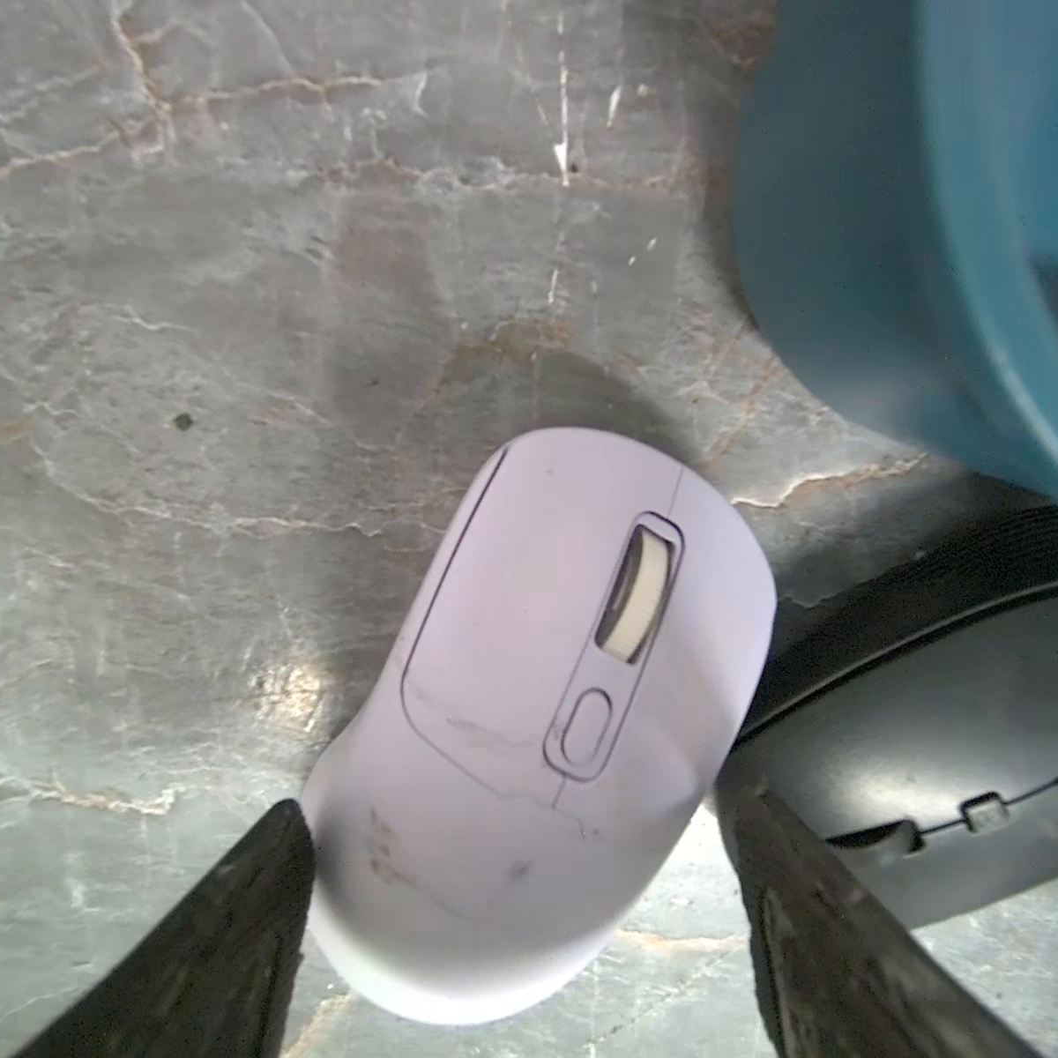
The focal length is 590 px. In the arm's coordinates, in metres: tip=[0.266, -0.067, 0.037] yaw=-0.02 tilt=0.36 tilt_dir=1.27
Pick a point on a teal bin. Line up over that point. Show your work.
Teal bin: pixel (972, 299)
Spot straight below the gripper: (528, 841)
Gap right in the image ≈ 0.032 m
Gap up in the image ≈ 0.072 m
Image right, in the arm's axes = (cos(yaw), sin(yaw)) = (cos(-0.02), sin(-0.02)) = (1.000, -0.020)
Image up, in the arm's axes = (-sin(yaw), cos(yaw)) = (0.020, 1.000)
Move = gap right × image right + gap up × image up = 0.032 × (1.000, -0.020) + 0.072 × (0.020, 1.000) = (0.033, 0.071) m
Target = tip + move = (0.266, -0.067) + (0.033, 0.071) = (0.299, 0.004) m
Length of the move = √(0.033² + 0.071²) = 0.078 m
Already lined up (within 0.02 m)? 0.078 ≥ 0.02, so no
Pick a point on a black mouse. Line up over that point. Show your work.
Black mouse: pixel (984, 725)
Spot straight below the gripper: (528, 841)
Gap right in the image ≈ 0.077 m
Gap up in the image ≈ 0.016 m
Image right, in the arm's axes = (cos(yaw), sin(yaw)) = (cos(-0.02), sin(-0.02)) = (1.000, -0.020)
Image up, in the arm's axes = (-sin(yaw), cos(yaw)) = (0.020, 1.000)
Move = gap right × image right + gap up × image up = 0.077 × (1.000, -0.020) + 0.016 × (0.020, 1.000) = (0.077, 0.014) m
Target = tip + move = (0.266, -0.067) + (0.077, 0.014) = (0.343, -0.053) m
Length of the move = √(0.077² + 0.014²) = 0.078 m
Already lined up (within 0.02 m)? 0.078 ≥ 0.02, so no
